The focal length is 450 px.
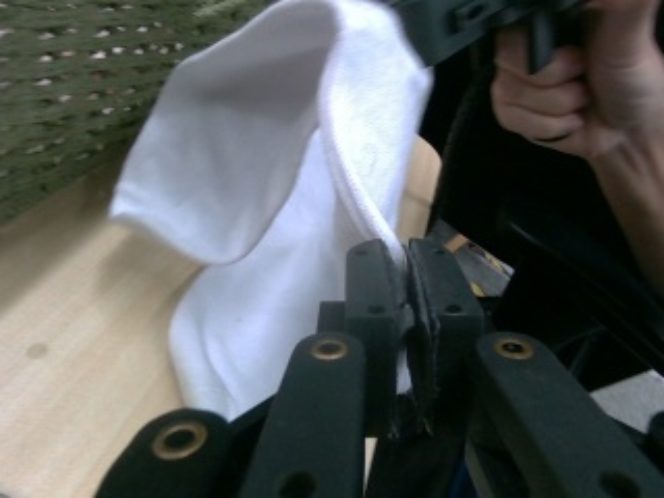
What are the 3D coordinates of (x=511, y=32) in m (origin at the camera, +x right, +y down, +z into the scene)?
(0.083, -0.101, 0.204)

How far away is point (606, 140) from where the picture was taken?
0.823ft

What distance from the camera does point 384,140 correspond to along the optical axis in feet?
0.483

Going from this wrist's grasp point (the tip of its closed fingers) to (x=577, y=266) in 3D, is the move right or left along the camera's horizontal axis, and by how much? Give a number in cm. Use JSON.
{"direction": "right", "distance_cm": 19.6}

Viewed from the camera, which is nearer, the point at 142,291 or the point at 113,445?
the point at 113,445

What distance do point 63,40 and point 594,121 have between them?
0.255 metres

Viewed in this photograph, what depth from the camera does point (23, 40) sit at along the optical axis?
0.474ft

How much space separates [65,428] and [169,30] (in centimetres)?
18.3

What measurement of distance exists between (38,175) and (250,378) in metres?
0.128

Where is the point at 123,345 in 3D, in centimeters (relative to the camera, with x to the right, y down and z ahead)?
(-8.8, 4.1, 19.4)

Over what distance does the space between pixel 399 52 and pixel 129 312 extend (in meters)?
0.156

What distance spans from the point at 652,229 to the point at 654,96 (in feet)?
0.478

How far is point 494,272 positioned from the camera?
5.549 feet

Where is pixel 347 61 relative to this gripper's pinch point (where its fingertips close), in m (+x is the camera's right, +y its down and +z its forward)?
(-0.011, -0.057, 0.006)

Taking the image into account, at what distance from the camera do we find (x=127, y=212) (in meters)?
0.180

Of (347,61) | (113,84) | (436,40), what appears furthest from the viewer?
(113,84)

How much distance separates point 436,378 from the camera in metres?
0.075

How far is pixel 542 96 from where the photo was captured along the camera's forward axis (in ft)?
0.753

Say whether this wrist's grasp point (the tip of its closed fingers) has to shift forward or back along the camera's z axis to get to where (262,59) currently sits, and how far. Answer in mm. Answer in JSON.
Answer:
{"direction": "forward", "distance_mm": 31}

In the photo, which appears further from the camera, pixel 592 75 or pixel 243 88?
pixel 592 75

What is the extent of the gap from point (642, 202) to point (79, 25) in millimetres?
354

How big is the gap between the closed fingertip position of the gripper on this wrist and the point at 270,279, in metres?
0.150

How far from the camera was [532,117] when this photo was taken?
242 mm

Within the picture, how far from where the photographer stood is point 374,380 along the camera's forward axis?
2.95 inches

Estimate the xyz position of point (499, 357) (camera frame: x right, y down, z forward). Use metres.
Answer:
(0.024, 0.016, 0.065)

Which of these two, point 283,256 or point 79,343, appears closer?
point 79,343

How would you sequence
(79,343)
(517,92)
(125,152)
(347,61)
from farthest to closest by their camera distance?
(125,152)
(517,92)
(79,343)
(347,61)
